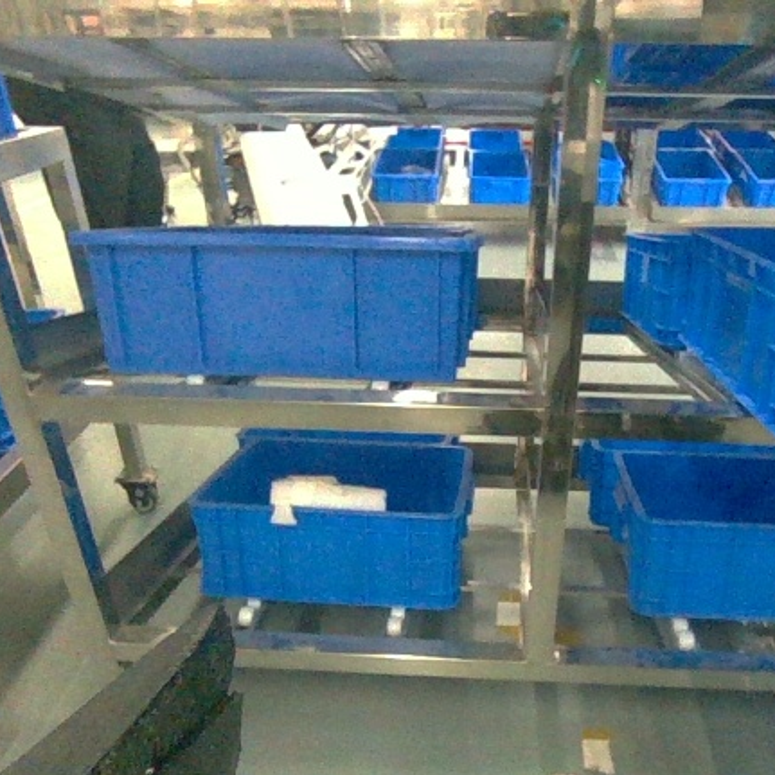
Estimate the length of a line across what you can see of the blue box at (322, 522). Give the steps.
Actual size ≈ 41.8 cm
Opposite edges: (192, 516), (467, 529)
Size in pixels = √((467 − 192)² + (529 − 516)²) = 275 px
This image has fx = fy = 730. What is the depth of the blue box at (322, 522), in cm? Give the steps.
Distance from the camera = focal length × actual size / size in pixels = 730 × 41.8 / 275 = 111.0 cm
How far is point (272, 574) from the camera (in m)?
1.133
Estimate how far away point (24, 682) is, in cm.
134.4
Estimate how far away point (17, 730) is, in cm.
125.3
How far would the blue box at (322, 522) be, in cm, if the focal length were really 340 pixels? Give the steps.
Distance from the camera = focal length × actual size / size in pixels = 340 × 41.8 / 275 = 51.7 cm
